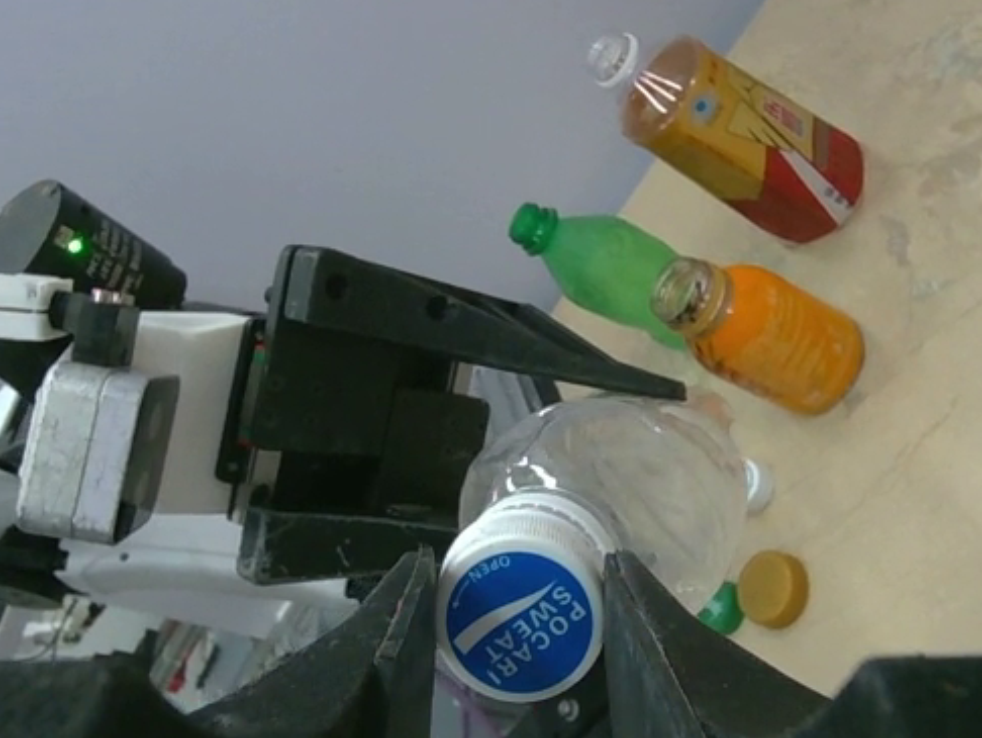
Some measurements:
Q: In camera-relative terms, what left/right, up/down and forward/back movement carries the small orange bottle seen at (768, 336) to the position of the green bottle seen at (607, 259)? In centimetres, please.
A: left by 7.5 centimetres, up by 4.9 centimetres and forward by 9.0 centimetres
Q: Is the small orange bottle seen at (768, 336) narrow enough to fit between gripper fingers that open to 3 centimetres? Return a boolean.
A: false
